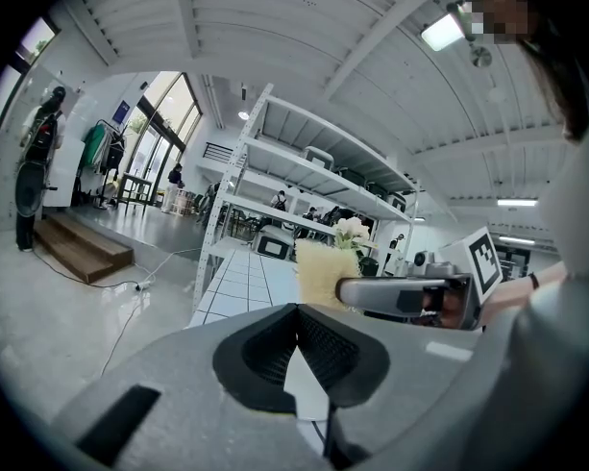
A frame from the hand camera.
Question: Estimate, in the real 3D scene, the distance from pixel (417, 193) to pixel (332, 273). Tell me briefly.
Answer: As the crow flies, pixel (417, 193) to pixel (332, 273) is 6.7 feet.

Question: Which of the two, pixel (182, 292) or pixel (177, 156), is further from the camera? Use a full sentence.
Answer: Between pixel (182, 292) and pixel (177, 156), the one lying at greater depth is pixel (177, 156).

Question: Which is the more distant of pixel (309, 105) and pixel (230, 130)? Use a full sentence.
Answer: Of pixel (309, 105) and pixel (230, 130), the camera is farther from pixel (230, 130).

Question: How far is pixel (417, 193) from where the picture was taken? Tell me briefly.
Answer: The z-distance from the camera to pixel (417, 193) is 4.7 feet.

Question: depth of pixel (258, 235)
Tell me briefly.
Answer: The picture puts pixel (258, 235) at a depth of 3.7 feet.

